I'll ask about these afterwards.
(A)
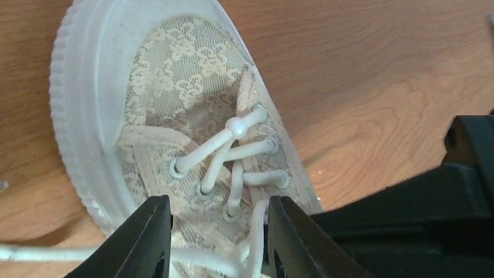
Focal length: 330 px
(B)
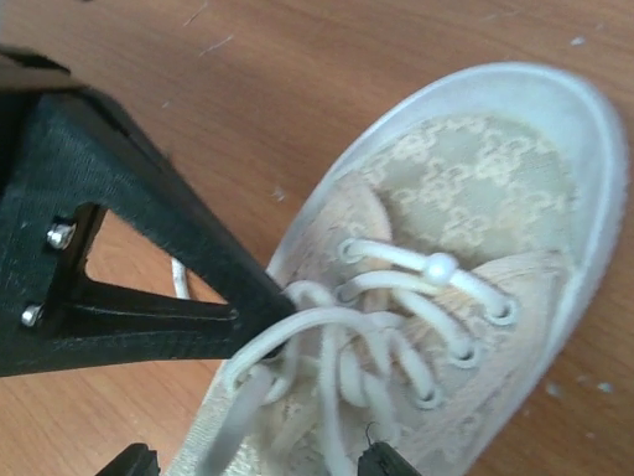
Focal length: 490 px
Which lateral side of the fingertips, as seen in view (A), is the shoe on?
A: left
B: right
A
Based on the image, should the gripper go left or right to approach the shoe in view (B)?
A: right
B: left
A
